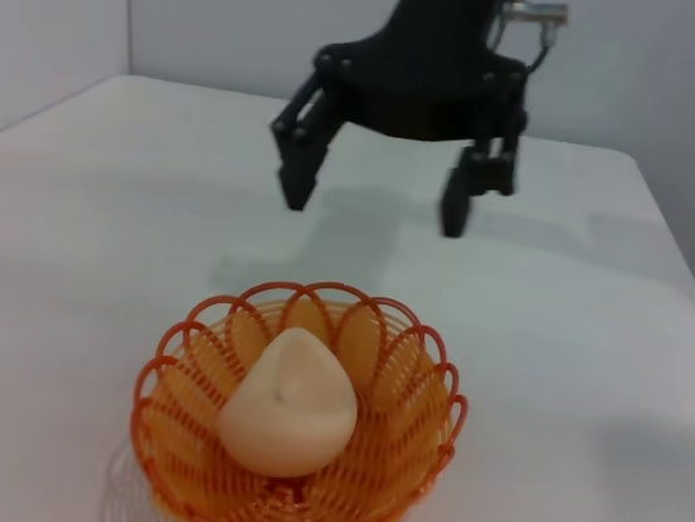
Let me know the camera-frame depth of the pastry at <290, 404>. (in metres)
0.312 metres

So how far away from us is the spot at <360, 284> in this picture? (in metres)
0.520 metres

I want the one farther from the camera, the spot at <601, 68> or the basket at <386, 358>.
The spot at <601, 68>

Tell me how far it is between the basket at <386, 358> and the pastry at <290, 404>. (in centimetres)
9.3 centimetres

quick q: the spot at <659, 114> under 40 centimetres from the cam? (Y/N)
N

